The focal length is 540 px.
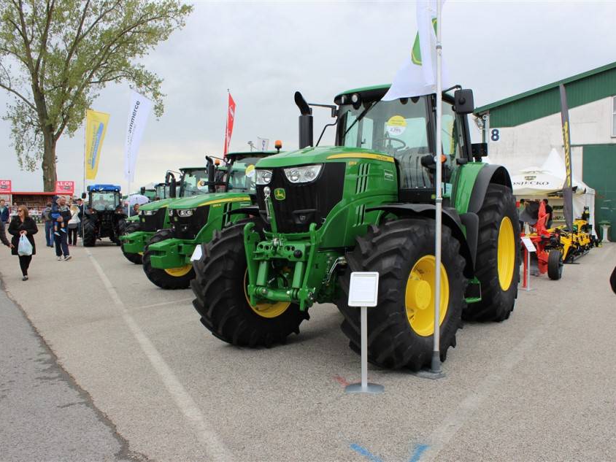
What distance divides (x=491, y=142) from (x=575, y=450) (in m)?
21.6

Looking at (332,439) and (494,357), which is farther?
(494,357)

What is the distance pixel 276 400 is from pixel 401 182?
8.66 feet

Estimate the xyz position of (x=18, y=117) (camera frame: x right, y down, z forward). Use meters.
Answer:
(-15.54, -6.12, 29.25)

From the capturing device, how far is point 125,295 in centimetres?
951

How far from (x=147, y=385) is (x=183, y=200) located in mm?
5777

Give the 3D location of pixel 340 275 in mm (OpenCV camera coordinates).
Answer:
(301, 411, 4943)

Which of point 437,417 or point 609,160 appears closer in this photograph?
point 437,417

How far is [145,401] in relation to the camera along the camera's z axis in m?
4.22

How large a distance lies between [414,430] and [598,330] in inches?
153

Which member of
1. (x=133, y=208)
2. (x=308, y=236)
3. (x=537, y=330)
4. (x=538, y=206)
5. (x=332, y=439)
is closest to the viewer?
(x=332, y=439)

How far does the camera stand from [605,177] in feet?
69.3

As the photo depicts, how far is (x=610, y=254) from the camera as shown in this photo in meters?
16.3

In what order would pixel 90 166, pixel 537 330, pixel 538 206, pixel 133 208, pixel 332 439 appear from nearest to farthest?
pixel 332 439 → pixel 537 330 → pixel 538 206 → pixel 90 166 → pixel 133 208

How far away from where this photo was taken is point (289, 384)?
14.8ft

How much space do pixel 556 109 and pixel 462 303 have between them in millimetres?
19642

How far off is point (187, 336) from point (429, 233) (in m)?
3.17

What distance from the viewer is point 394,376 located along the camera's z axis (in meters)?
4.59

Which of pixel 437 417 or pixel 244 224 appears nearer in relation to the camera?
pixel 437 417

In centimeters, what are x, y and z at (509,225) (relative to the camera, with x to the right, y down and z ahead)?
(279, -7, 737)

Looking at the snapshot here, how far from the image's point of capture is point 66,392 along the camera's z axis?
4482 millimetres

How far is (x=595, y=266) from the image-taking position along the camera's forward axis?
42.8ft

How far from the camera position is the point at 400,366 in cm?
448
